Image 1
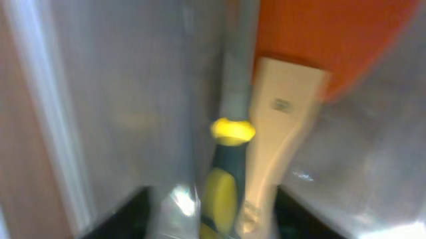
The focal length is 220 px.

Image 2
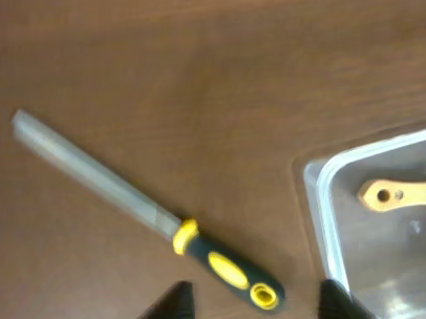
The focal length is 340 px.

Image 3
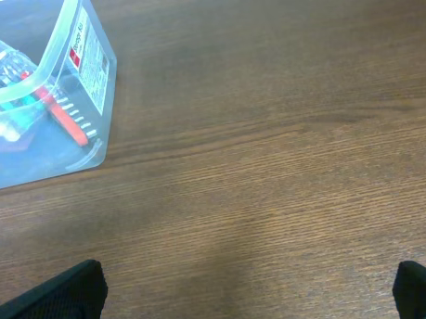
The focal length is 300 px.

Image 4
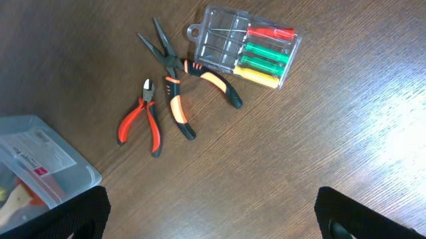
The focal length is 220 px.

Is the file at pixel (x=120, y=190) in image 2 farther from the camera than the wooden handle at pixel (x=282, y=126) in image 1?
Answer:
Yep.
